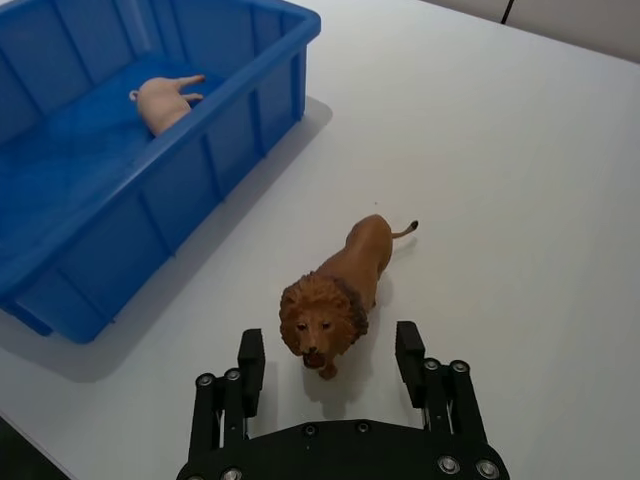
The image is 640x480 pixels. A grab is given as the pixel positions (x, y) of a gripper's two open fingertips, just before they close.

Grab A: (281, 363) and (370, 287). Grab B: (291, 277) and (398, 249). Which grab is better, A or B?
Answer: B

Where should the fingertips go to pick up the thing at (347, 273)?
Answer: [[293, 265], [397, 317]]

